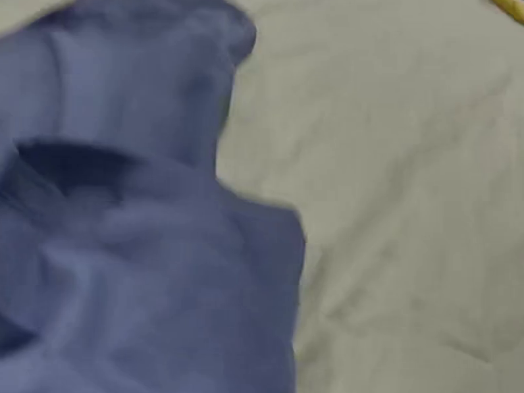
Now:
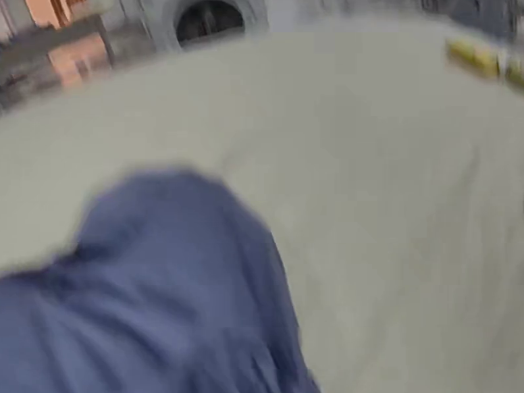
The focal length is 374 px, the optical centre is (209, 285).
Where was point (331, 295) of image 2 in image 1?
[339, 142]
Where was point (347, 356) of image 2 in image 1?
[353, 206]
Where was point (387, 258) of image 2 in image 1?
[408, 123]
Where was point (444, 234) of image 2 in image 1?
[474, 121]
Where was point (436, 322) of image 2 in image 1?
[464, 196]
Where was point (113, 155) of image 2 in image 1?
hidden
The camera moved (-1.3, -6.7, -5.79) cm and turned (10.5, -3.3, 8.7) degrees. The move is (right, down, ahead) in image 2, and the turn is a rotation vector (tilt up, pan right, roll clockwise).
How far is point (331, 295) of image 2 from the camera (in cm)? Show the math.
Same point in image 1: (339, 142)
Lens distortion: too large to triangulate
Depth ≈ 27.5 cm
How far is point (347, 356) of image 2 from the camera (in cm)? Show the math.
Same point in image 1: (353, 206)
Lens distortion: too large to triangulate
Depth ≈ 24.1 cm
